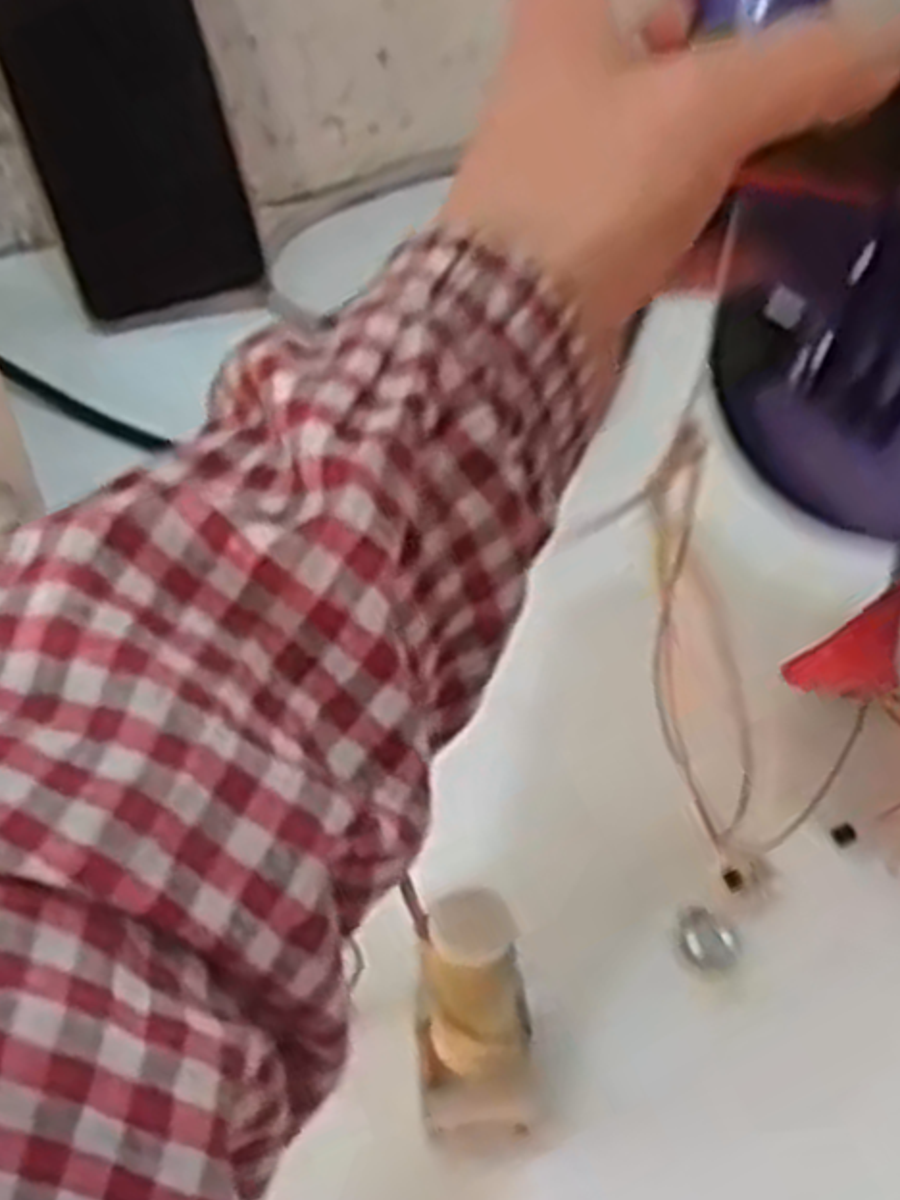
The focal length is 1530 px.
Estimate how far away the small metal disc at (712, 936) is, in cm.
47.2
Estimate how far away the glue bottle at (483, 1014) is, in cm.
40.6
